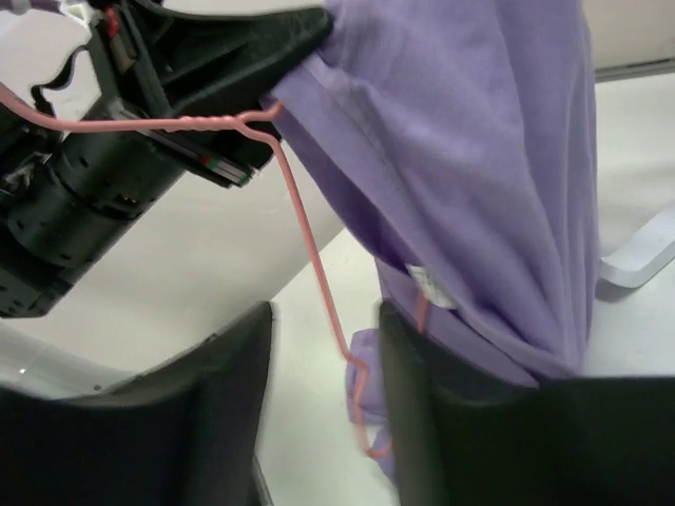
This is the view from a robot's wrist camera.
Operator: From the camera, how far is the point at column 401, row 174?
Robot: 199mm.
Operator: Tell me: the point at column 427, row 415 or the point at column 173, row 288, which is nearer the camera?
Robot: The point at column 427, row 415.
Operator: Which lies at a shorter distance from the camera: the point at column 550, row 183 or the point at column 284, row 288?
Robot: The point at column 550, row 183.
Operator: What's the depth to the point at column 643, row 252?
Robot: 346mm.
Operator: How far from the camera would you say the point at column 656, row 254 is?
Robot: 339mm.
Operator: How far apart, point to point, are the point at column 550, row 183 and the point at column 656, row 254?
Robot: 207mm.
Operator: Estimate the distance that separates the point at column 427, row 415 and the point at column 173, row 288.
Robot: 741mm.
